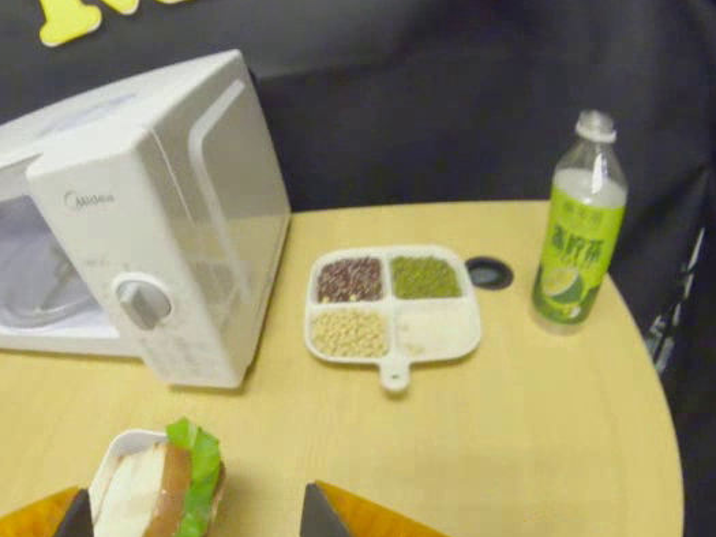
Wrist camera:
Which is closer to where the photo was taken from, pixel (337,465) or the microwave seen at (147,220)? -> The microwave seen at (147,220), I think.
What's the distance to pixel (278,261) from the camera position? Use inches. No need to be exact. -> 20 inches.
If I'm looking through this camera, how far away is pixel (315,326)? Use inches. No need to be exact. -> About 16 inches.
